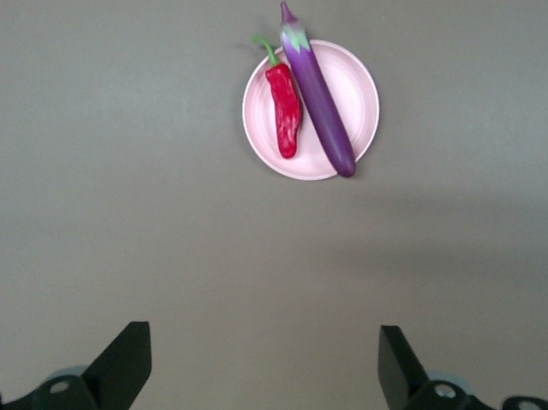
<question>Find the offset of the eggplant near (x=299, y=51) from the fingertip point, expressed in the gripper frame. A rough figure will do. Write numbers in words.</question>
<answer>two centimetres right, then twenty-three centimetres up, then thirty-eight centimetres forward</answer>
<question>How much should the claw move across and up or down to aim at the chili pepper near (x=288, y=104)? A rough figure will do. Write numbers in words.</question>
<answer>one centimetre right, then seventeen centimetres up</answer>
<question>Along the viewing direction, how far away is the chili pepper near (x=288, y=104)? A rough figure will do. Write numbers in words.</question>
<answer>fifty-five centimetres</answer>
